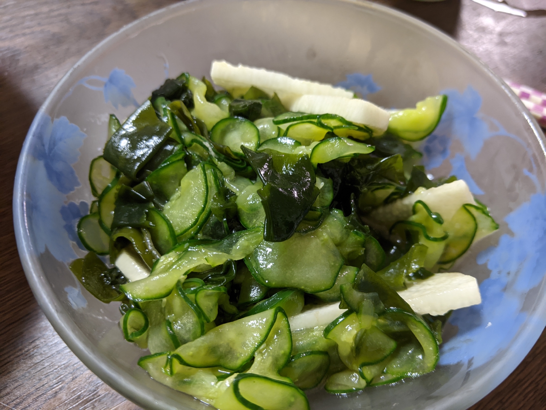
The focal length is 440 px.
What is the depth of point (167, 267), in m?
0.15
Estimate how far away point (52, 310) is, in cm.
15.3
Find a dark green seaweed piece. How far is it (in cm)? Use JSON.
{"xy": [284, 190], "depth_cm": 14.9}
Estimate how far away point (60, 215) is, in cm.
18.0
